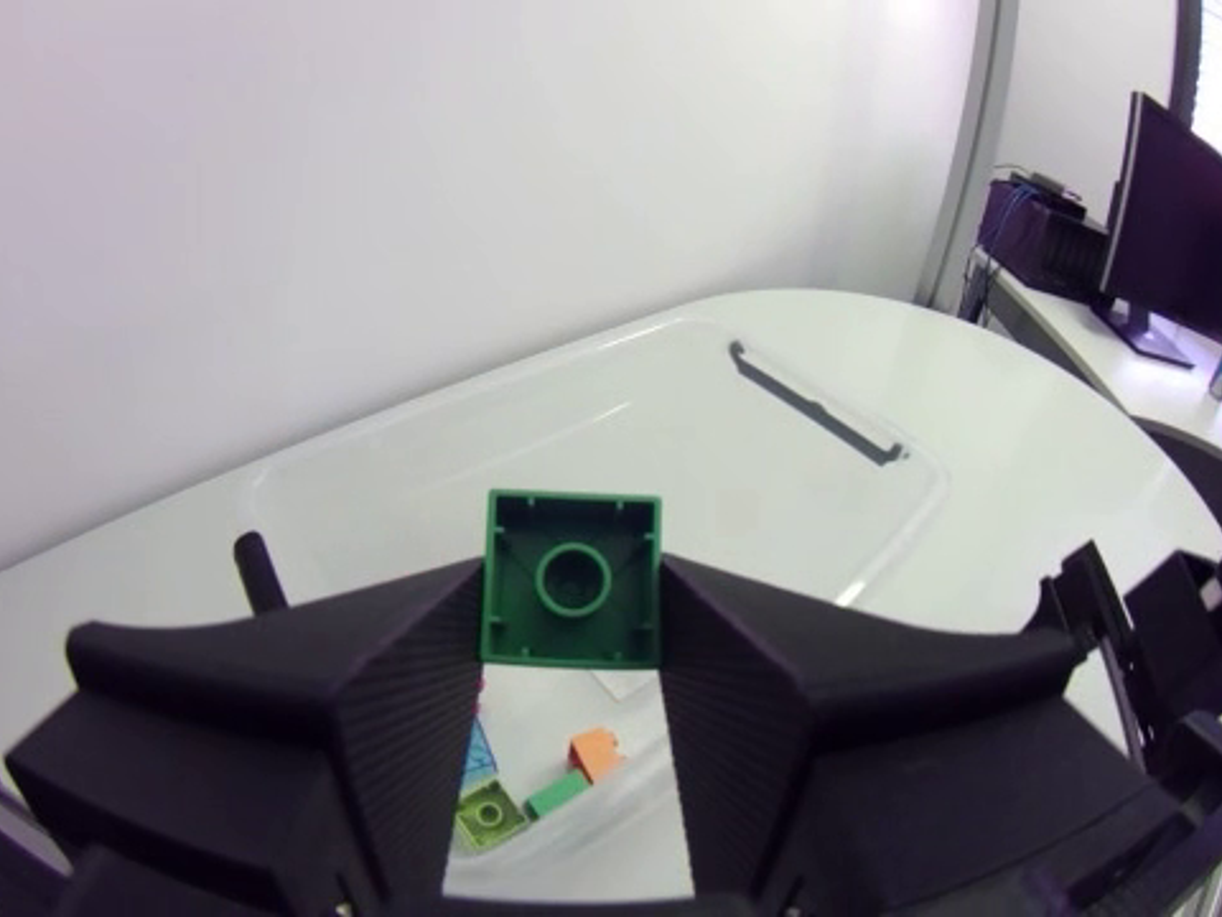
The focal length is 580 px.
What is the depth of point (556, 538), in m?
0.11
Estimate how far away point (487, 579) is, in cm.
9.9
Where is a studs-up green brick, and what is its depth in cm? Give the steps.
Location: (574, 543)
Edges: (569, 667), (575, 496)
Size in pixels = √((575 − 569)² + (667 − 496)²) = 171 px
Real size ≈ 3.1 cm
Distance from the camera = focal length × real size ÷ size in pixels = 580 × 3.1 ÷ 171 = 10.5 cm
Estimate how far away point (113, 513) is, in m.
0.41
